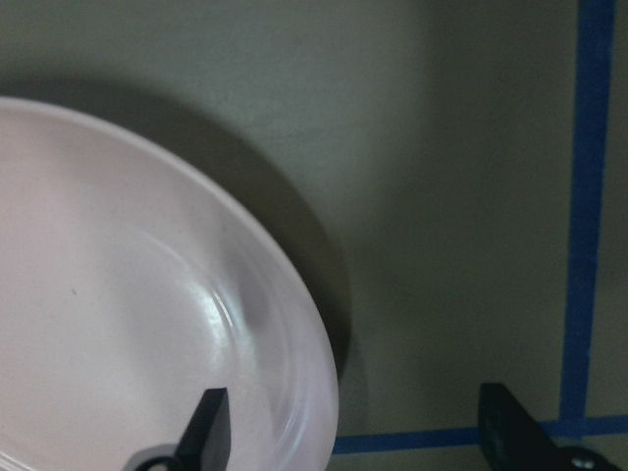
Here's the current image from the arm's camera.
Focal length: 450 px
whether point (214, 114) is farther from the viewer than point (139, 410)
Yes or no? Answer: no
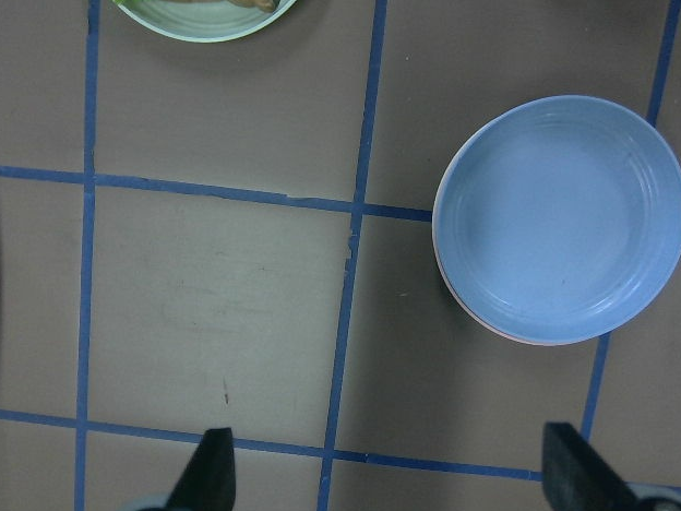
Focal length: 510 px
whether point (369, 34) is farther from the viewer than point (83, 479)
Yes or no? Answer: no
